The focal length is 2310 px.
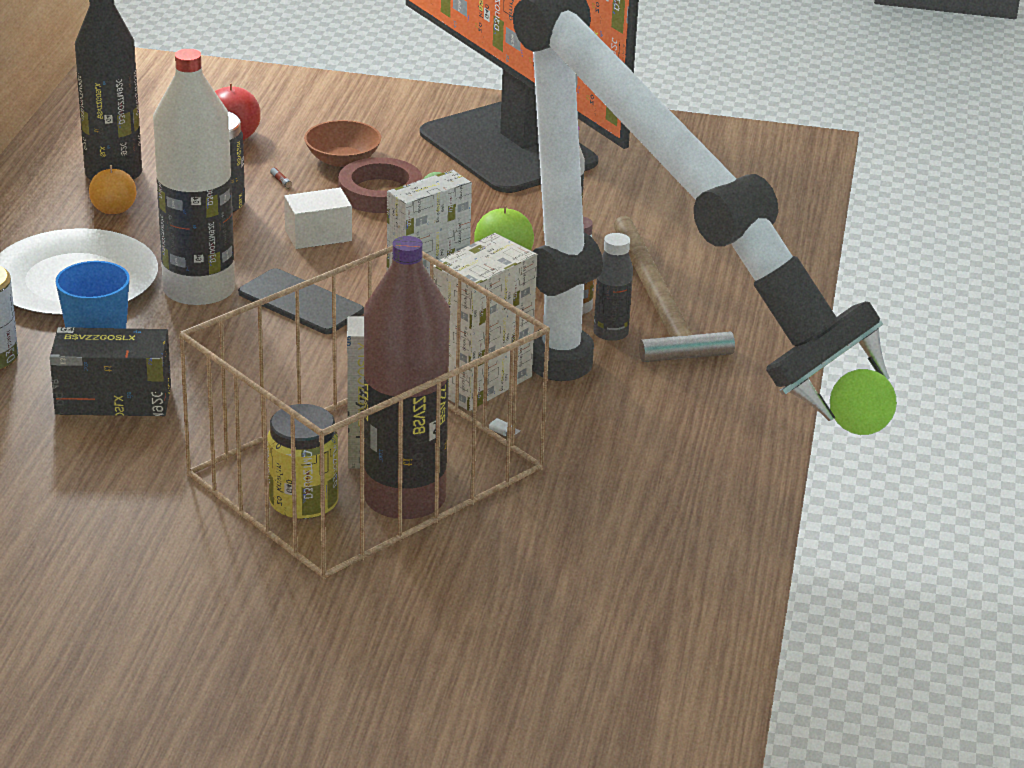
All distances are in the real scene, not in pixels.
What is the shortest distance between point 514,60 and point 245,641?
3.572 feet

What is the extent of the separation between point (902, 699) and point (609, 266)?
93.5cm

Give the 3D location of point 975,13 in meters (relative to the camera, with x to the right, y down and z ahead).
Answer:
(1.061, -0.848, 5.279)

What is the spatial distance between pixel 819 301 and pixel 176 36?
3016mm

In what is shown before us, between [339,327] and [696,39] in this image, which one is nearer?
[339,327]

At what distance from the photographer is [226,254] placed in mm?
2776

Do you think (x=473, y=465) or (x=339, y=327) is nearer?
(x=473, y=465)

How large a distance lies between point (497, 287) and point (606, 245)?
194 mm

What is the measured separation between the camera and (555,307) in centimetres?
263.8

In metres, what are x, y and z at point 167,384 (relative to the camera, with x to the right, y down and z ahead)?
(-0.389, 0.001, 2.602)

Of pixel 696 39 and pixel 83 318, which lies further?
pixel 696 39

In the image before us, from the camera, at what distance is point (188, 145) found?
267.1cm

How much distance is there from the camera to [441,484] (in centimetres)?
244.7

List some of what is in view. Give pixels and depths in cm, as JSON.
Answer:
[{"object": "plate", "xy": [66, 249], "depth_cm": 287.7}, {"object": "bottle", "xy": [614, 289], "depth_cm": 271.5}]

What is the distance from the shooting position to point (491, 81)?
16.116ft

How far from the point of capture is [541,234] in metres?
2.962

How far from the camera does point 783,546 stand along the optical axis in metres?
2.425

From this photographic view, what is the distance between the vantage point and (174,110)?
8.737 ft
